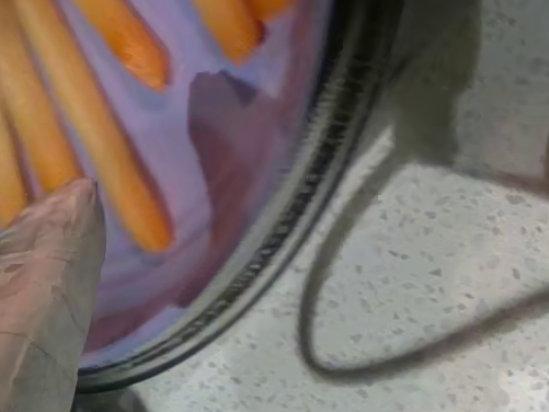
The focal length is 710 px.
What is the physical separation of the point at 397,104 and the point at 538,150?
0.044 meters

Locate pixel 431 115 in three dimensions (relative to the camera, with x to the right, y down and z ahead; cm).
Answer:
(4.7, -2.7, 21.1)

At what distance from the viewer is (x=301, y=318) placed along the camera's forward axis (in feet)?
0.826

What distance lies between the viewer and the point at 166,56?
0.570 ft

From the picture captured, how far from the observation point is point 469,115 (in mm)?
205

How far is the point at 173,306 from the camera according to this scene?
165mm

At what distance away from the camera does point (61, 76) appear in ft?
0.611

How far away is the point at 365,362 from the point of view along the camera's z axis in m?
0.240

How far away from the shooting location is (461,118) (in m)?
0.206

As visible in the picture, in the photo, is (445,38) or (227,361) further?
(227,361)

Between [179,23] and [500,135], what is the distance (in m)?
0.095

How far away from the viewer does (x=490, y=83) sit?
0.657 feet

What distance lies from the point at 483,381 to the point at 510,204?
0.190 feet

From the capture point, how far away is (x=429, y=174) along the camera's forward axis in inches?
8.46

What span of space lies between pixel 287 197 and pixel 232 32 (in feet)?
0.123

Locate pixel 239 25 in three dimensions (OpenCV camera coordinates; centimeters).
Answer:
(-0.7, -3.8, 15.3)

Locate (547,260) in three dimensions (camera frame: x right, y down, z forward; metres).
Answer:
(0.079, 0.016, 0.200)

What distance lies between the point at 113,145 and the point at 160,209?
0.068 ft

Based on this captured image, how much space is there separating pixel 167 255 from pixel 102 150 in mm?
32
